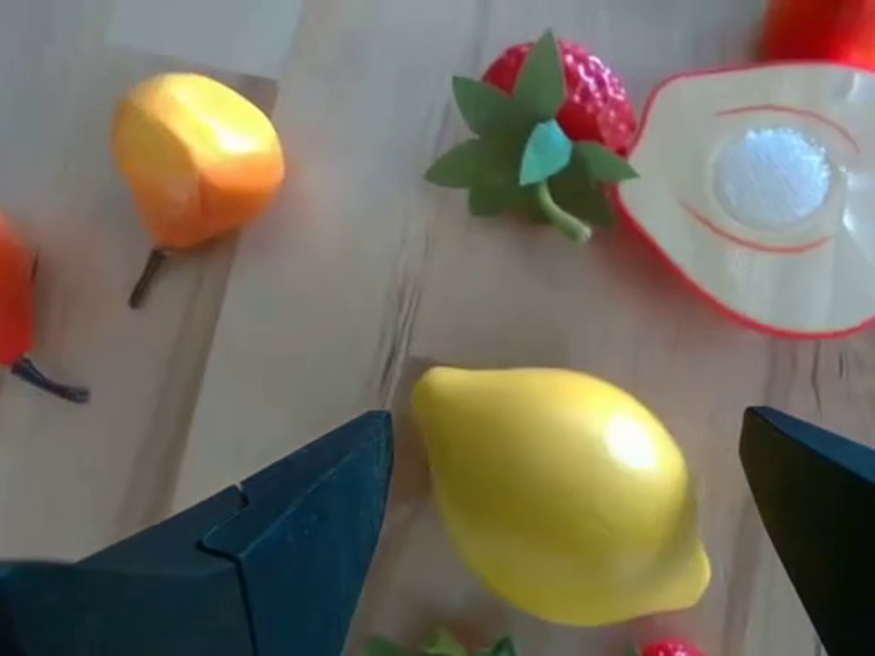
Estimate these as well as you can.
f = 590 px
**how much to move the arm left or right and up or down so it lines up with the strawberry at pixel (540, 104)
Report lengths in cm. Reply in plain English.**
About 0.7cm to the left and 5.6cm up.

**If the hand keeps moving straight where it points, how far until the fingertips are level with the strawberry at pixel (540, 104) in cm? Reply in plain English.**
2.0cm.

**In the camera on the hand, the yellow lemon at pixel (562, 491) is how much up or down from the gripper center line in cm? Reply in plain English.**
Move 0.4cm down.

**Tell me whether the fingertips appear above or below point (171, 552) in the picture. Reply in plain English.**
In the picture, the fingertips are above point (171, 552).

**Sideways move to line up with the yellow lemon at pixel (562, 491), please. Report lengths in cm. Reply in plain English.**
Something like 0.4cm to the left.

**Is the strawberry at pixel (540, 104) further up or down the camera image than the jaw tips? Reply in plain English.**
In the camera image, the strawberry at pixel (540, 104) appears further up.

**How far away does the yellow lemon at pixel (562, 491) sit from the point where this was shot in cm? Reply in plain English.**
Approximately 9.7cm.

